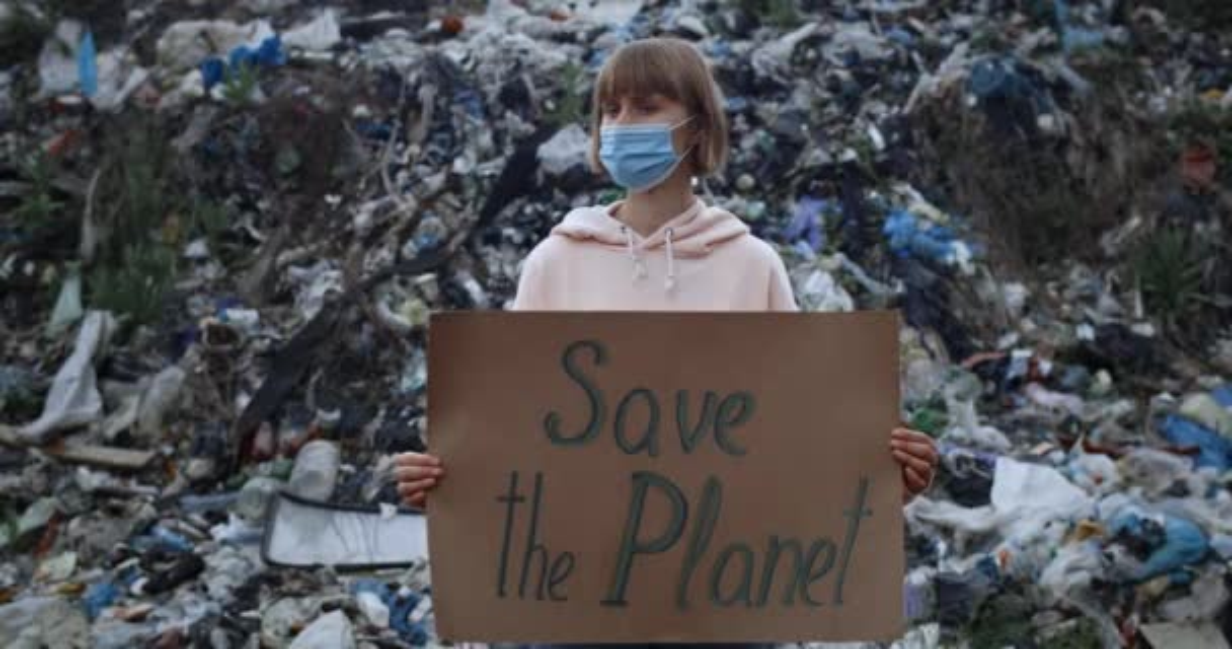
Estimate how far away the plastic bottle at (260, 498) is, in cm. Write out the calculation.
Edges: (266, 476), (243, 519)
True size ≈ 14.8 cm
Size in pixels = √((266 − 243)² + (519 − 476)²) = 49 px
Focal length ≈ 1420 px
Depth = focal length × true size ÷ size in pixels = 1420 × 14.8 ÷ 49 = 428.9 cm
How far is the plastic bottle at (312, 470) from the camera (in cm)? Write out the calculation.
Edges: (327, 440), (305, 500)
True size ≈ 20.0 cm
Size in pixels = √((327 − 305)² + (500 − 440)²) = 64 px
Depth = focal length × true size ÷ size in pixels = 1420 × 20.0 ÷ 64 = 443.8 cm
